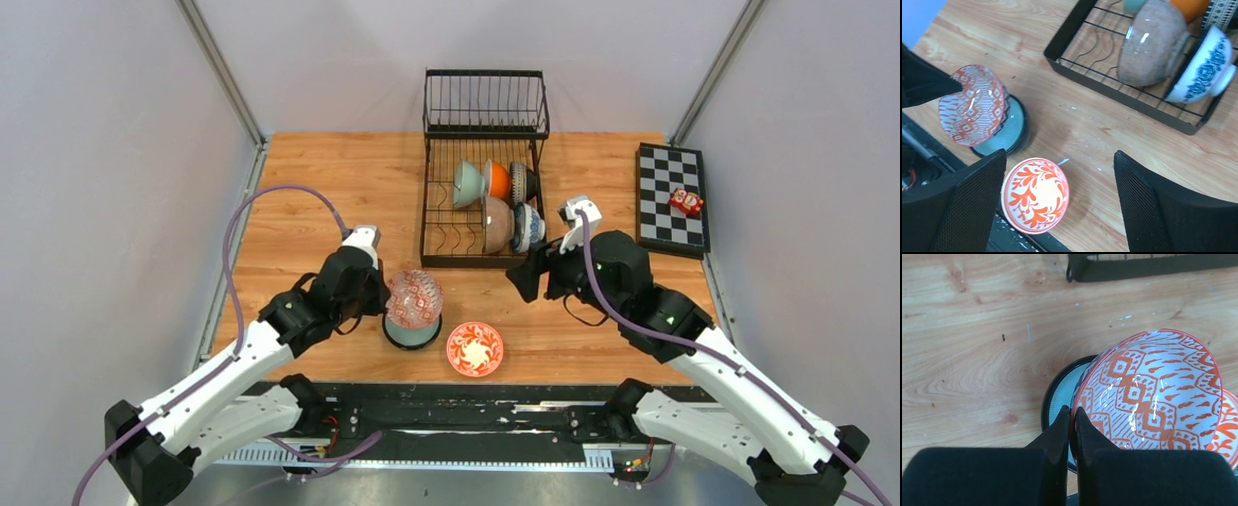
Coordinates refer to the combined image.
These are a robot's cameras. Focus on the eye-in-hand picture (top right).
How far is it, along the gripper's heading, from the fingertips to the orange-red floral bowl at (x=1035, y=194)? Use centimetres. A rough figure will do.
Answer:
8 centimetres
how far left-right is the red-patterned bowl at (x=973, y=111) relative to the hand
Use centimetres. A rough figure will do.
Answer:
left 13 centimetres
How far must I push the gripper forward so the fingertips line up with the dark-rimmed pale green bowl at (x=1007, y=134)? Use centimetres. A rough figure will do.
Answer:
16 centimetres
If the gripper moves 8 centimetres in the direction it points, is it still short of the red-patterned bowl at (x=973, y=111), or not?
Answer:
yes
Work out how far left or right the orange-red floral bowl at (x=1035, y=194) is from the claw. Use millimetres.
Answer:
left 53 millimetres
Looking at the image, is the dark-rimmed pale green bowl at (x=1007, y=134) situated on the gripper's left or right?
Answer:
left
